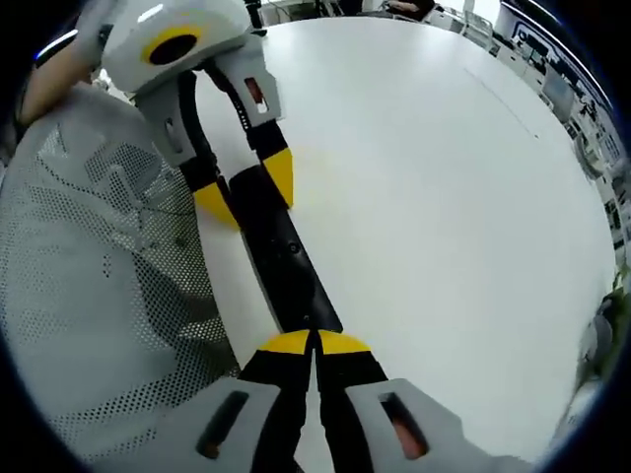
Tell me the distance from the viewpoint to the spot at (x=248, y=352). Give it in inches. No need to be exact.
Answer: 5in
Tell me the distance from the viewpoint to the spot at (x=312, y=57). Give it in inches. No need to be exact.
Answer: 10in
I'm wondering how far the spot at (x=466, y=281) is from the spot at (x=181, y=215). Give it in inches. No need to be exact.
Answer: 10in
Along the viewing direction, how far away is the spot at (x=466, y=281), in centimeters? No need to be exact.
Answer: 13cm
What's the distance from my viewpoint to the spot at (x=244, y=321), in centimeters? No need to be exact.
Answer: 14cm
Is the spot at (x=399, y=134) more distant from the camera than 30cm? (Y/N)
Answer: N
